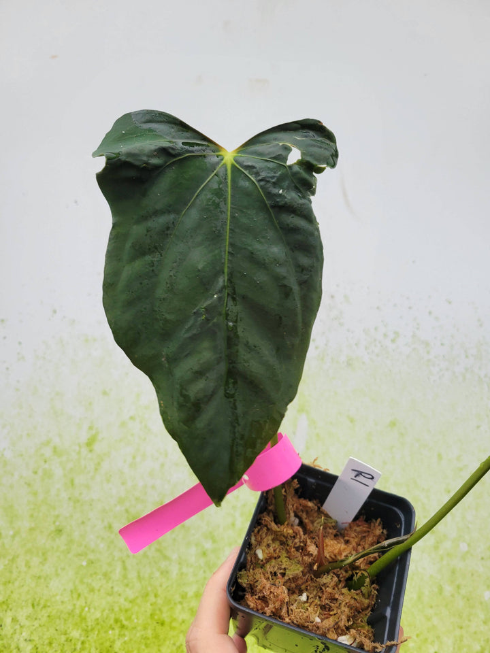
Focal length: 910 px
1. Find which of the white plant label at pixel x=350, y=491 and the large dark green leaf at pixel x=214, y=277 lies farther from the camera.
the white plant label
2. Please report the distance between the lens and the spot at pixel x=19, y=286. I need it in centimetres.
78.5 centimetres
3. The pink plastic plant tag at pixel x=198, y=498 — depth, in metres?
0.561 metres
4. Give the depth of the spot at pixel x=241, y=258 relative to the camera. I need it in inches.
18.6 inches
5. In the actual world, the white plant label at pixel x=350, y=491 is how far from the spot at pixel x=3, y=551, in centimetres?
29.2 centimetres
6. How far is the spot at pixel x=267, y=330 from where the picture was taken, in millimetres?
470 millimetres
